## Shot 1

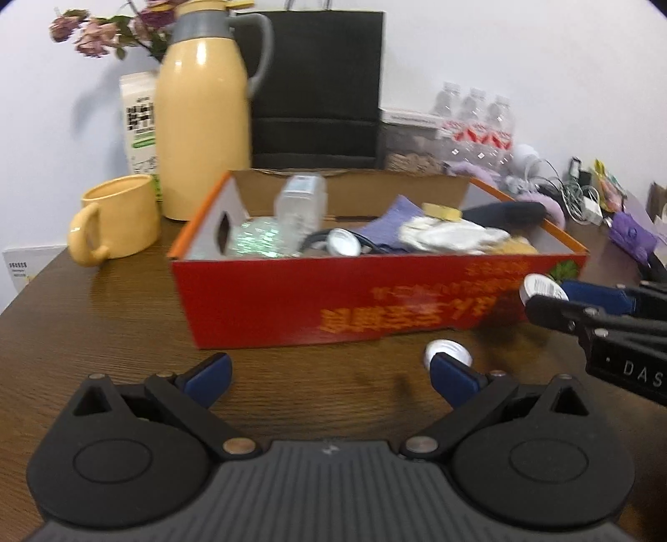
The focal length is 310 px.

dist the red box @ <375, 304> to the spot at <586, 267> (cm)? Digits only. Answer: 37.8
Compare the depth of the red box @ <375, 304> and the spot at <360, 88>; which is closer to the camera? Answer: red box @ <375, 304>
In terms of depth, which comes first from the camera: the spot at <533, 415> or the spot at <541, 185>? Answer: spot at <533, 415>
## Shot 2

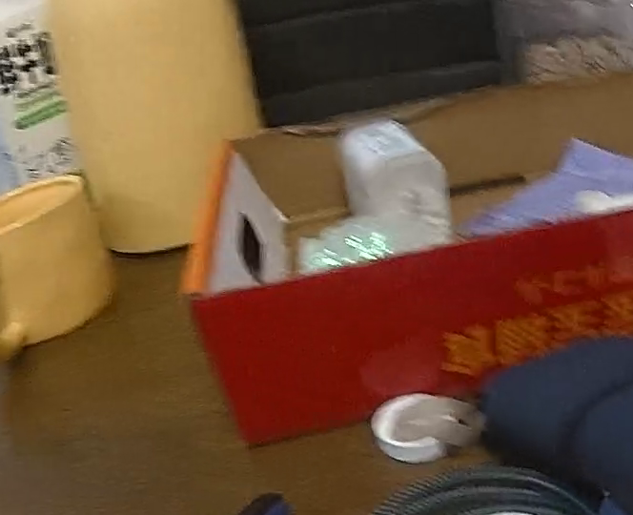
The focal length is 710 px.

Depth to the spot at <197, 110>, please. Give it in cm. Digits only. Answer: 47.4
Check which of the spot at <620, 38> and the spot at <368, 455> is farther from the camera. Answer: spot at <620, 38>
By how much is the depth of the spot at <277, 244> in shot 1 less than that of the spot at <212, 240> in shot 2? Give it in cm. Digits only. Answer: 6.7
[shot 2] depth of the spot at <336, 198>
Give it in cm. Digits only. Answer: 47.4
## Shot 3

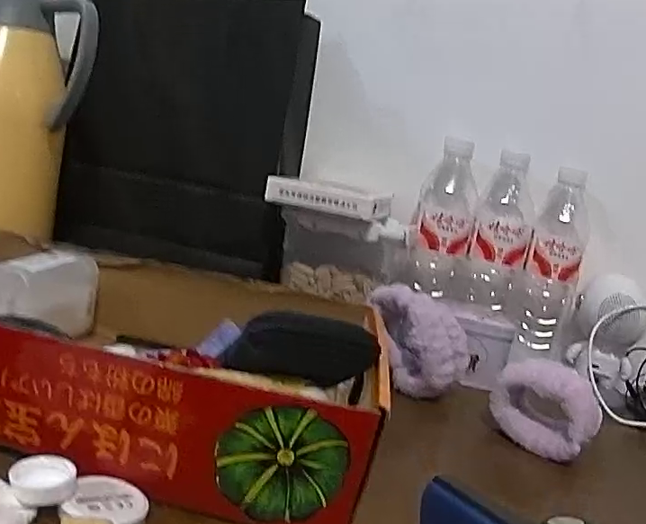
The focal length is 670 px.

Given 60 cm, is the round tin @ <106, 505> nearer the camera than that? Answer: Yes
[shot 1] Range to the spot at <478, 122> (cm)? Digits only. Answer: 53.0
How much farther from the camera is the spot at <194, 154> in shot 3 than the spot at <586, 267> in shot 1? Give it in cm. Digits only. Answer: 30.4
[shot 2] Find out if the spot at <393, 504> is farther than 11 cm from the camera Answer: Yes
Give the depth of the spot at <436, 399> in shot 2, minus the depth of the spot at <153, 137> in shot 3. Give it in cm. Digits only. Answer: -39.1
